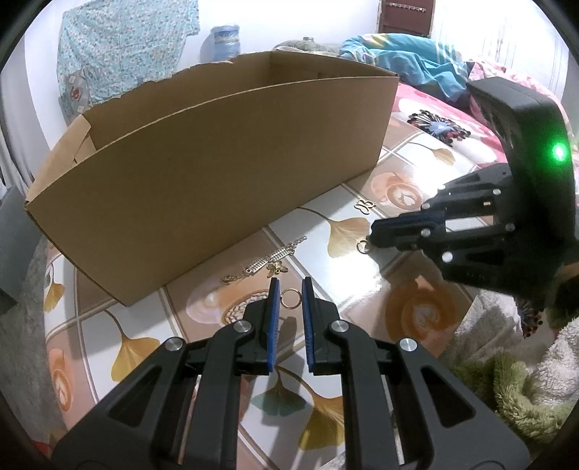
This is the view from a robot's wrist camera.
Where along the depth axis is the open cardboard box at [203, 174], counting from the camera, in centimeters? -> 10.9 cm
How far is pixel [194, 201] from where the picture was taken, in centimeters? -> 11.7 cm
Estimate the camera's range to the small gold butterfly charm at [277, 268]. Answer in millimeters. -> 158 mm
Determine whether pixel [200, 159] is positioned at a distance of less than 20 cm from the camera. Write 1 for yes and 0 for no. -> 1
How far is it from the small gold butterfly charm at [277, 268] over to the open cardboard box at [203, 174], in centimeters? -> 8.4 cm
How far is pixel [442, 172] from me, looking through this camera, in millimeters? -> 221 mm
